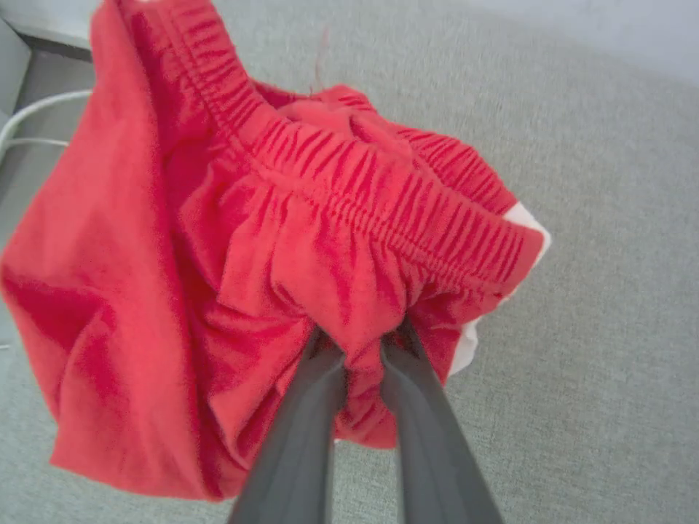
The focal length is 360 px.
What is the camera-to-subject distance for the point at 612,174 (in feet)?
0.744

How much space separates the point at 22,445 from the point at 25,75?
0.837 metres

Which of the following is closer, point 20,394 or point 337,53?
point 20,394

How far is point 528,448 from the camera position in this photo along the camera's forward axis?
0.169 meters

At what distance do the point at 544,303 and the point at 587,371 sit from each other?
0.138 ft

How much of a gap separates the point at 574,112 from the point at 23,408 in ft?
1.284

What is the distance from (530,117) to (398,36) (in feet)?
0.386

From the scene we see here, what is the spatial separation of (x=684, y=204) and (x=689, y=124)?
0.079 metres

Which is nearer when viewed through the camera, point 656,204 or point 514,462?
point 514,462

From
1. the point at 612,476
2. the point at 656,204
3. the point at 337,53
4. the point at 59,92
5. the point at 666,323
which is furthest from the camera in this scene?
the point at 59,92

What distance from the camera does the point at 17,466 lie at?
188 mm

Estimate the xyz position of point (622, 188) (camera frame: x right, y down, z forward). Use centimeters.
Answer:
(18.0, -4.9, 22.3)

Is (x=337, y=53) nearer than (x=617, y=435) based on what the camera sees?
No

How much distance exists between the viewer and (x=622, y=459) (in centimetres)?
16.5

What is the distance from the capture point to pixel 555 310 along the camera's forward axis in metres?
0.192

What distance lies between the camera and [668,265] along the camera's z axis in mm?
202

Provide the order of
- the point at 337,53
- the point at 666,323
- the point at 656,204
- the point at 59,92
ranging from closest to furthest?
1. the point at 666,323
2. the point at 656,204
3. the point at 337,53
4. the point at 59,92

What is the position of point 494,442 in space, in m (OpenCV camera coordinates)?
(0.072, 0.091, 0.170)

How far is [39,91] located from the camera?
0.711 metres

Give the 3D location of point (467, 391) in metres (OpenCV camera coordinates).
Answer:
(0.061, 0.067, 0.179)

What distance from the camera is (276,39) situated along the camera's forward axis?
273 millimetres

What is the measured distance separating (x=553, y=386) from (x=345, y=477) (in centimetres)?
11.7

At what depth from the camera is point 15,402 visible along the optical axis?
0.199 m
